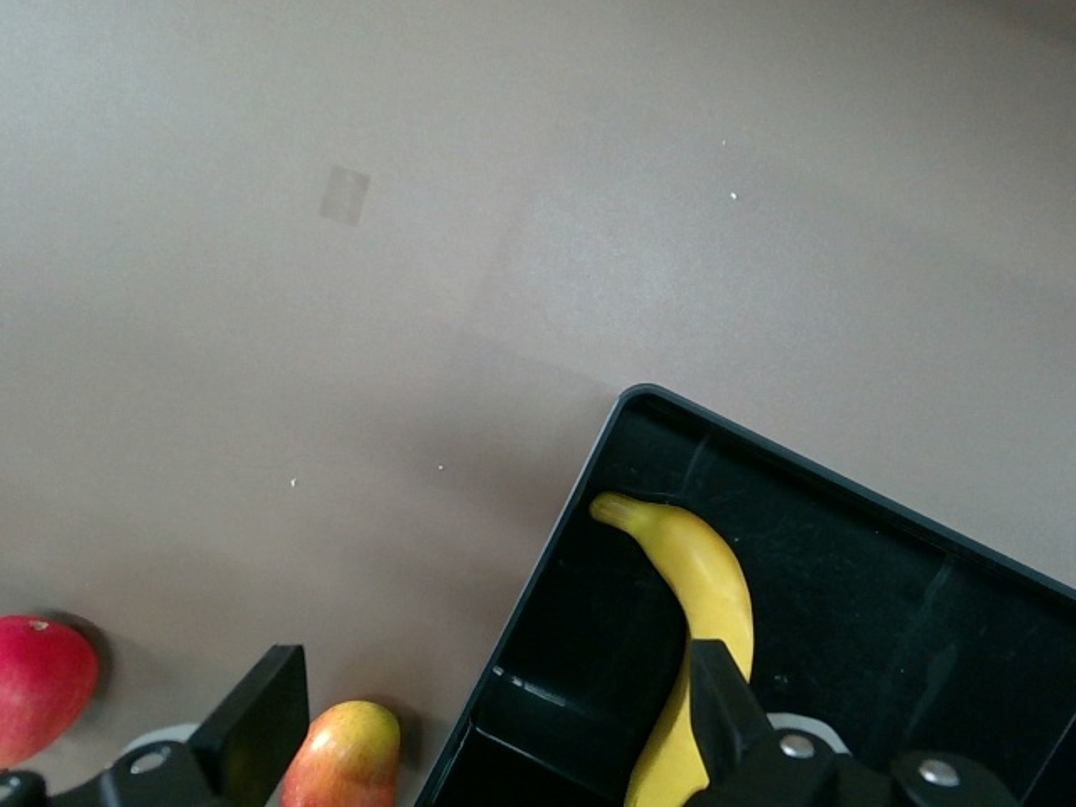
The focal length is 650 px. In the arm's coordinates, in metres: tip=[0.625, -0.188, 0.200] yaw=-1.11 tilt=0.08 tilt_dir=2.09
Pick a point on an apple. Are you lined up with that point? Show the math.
Apple: at (345, 764)
Spot straight below the gripper: (555, 485)
Error right in the image: about -0.111 m
Error up in the image: about -0.139 m
Image right, in the arm's axes = (cos(yaw), sin(yaw)) = (cos(-1.11), sin(-1.11)) = (0.445, -0.896)
Image up, in the arm's axes = (-sin(yaw), cos(yaw)) = (0.896, 0.445)
Move = error right * image right + error up * image up = -0.111 * (0.445, -0.896) + (-0.139) * (0.896, 0.445) = (-0.174, 0.038) m
New position = tip + move = (0.625, -0.188) + (-0.174, 0.038) = (0.451, -0.150) m
Distance to move = sqrt((-0.174)^2 + 0.038^2) = 0.178 m
Lined up (within 0.02 m)? 0.178 >= 0.02, so no
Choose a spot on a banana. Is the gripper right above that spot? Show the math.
Banana: at (681, 545)
Spot straight below the gripper: (555, 485)
Error right in the image: about 0.068 m
Error up in the image: about -0.025 m
Image right, in the arm's axes = (cos(yaw), sin(yaw)) = (cos(-1.11), sin(-1.11)) = (0.445, -0.896)
Image up, in the arm's axes = (-sin(yaw), cos(yaw)) = (0.896, 0.445)
Move = error right * image right + error up * image up = 0.068 * (0.445, -0.896) + (-0.025) * (0.896, 0.445) = (0.008, -0.072) m
New position = tip + move = (0.625, -0.188) + (0.008, -0.072) = (0.633, -0.260) m
Distance to move = sqrt(0.008^2 + (-0.072)^2) = 0.072 m
Lined up (within 0.02 m)? 0.072 >= 0.02, so no
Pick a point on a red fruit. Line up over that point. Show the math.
Red fruit: at (46, 659)
Spot straight below the gripper: (555, 485)
Error right in the image: about -0.280 m
Error up in the image: about -0.087 m
Image right, in the arm's axes = (cos(yaw), sin(yaw)) = (cos(-1.11), sin(-1.11)) = (0.445, -0.896)
Image up, in the arm's axes = (-sin(yaw), cos(yaw)) = (0.896, 0.445)
Move = error right * image right + error up * image up = -0.280 * (0.445, -0.896) + (-0.087) * (0.896, 0.445) = (-0.203, 0.212) m
New position = tip + move = (0.625, -0.188) + (-0.203, 0.212) = (0.422, 0.024) m
Distance to move = sqrt((-0.203)^2 + 0.212^2) = 0.294 m
Already lined up (within 0.02 m)? 0.294 >= 0.02, so no
